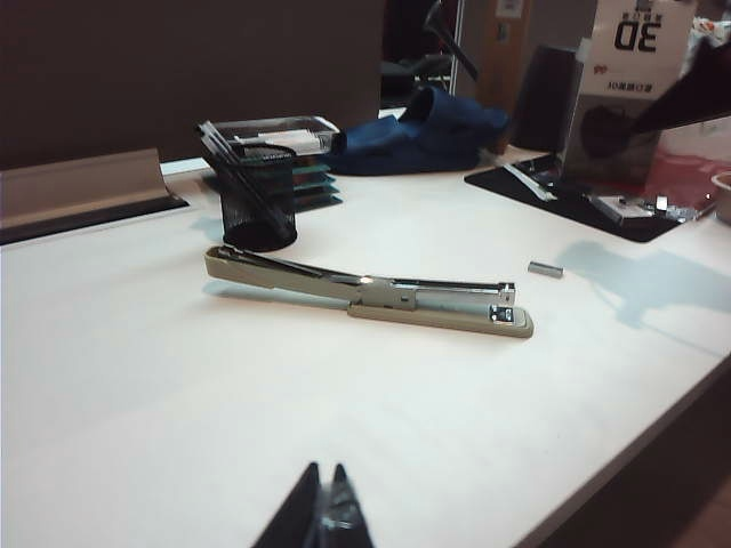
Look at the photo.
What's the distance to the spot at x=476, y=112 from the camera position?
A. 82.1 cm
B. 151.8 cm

A

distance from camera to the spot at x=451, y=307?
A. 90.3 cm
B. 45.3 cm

B

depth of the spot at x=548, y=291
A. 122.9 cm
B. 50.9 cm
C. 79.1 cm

B

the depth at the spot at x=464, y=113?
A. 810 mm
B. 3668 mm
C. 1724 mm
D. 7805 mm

A

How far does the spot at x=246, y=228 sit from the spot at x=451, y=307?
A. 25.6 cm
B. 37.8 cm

A

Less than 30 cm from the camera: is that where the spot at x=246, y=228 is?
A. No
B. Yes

A

